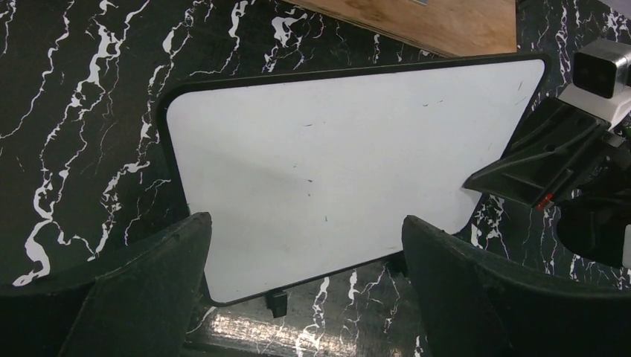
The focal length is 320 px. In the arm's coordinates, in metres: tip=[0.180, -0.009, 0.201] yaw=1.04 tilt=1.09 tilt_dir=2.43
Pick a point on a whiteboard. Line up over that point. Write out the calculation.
Whiteboard: at (316, 158)
Where the gripper would land: (264, 228)
Error right in the picture: about 0.027 m
Error up in the picture: about 0.046 m
Picture right, in the arm's axes = (cos(yaw), sin(yaw)) = (cos(1.04), sin(1.04)) = (0.506, 0.862)
Picture up, in the arm's axes = (-sin(yaw), cos(yaw)) = (-0.862, 0.506)
Move = error right * picture right + error up * picture up = 0.027 * (0.506, 0.862) + 0.046 * (-0.862, 0.506) = (-0.026, 0.047) m
Goal = tip + move = (0.180, -0.009) + (-0.026, 0.047) = (0.154, 0.038) m
Distance to move = sqrt((-0.026)^2 + 0.047^2) = 0.054 m
Lined up already (within 0.02 m)? 0.054 >= 0.02, so no
